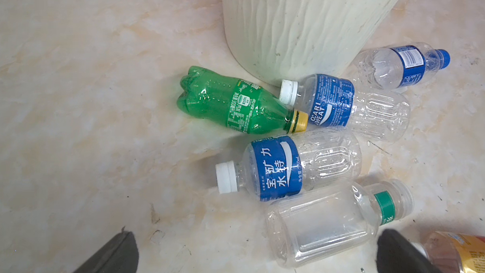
Operator: If the yellow cap at (301,116) is going to bump into the green bottle at (227,100) by moving sideways, it has to move which way in the picture, left or right?
Robot: left
Operator: Scanning the image like a line of Arabic text, which would you come to first, the yellow cap at (301,116) or the green bottle at (227,100)?
Robot: the yellow cap
